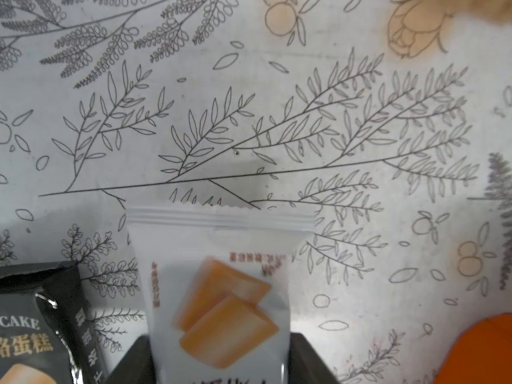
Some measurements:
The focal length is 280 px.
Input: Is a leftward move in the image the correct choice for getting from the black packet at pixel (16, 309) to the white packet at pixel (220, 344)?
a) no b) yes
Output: a
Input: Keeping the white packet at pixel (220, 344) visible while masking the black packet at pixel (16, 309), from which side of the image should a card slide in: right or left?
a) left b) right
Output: a
